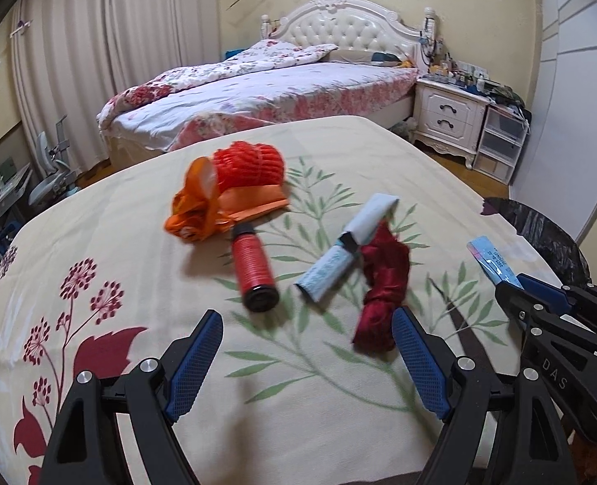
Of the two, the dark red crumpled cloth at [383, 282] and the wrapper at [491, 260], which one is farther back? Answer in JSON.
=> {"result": "wrapper"}
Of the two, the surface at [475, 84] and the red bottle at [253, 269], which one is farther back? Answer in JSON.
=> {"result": "surface at [475, 84]"}
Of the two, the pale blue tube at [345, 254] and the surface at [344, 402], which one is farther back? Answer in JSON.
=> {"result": "pale blue tube at [345, 254]"}
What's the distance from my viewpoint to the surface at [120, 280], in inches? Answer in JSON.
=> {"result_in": 7.2}
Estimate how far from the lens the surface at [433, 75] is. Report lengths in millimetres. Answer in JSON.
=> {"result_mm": 1397}
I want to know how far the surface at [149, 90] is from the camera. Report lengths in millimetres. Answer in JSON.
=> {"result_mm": 933}
